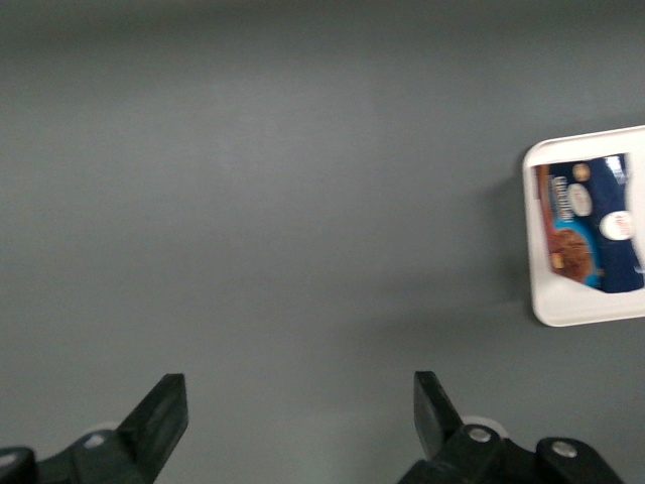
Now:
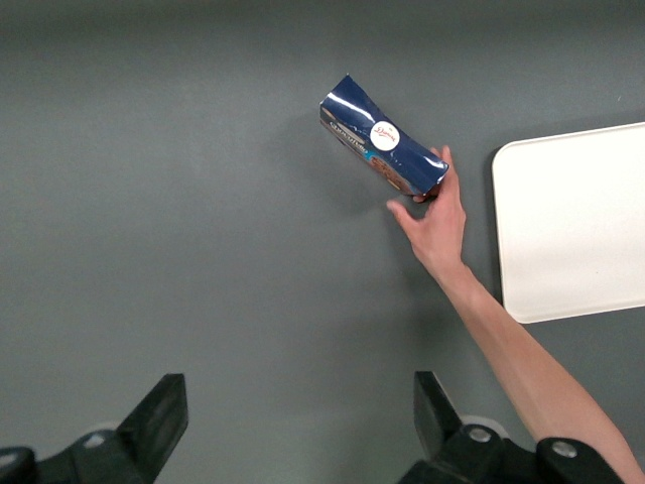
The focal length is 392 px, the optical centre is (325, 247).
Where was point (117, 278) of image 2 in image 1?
[160, 102]
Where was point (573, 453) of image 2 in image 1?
on the gripper
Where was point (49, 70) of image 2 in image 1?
out of view
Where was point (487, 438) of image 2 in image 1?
on the gripper
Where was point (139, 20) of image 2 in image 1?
out of view
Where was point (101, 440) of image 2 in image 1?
on the gripper
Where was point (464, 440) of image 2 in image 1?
on the gripper
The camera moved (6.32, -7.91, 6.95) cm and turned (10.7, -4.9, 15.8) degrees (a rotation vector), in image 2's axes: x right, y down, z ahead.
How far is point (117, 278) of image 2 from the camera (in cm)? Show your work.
Same point in image 1: (160, 102)
Lens distortion: small
Without the rotation = (160, 102) rotated by (-10.7, 4.9, -15.8) degrees = (182, 225)
Shift in x = 182 − 117 = 65 px
Pixels from centre = 182 − 325 = -143 px
Depth = (focal length × move right − pixels from centre × move ahead) ÷ shift = (392 × 6.32 − (-143) × 6.95) ÷ 65 = (2477.44 − (-993.85)) ÷ 65 = 3471.29 ÷ 65 = 53.4 cm
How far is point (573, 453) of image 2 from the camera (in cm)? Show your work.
Same point in image 1: it moves with the camera, so can't triangulate
Depth ≈ 9.1 cm
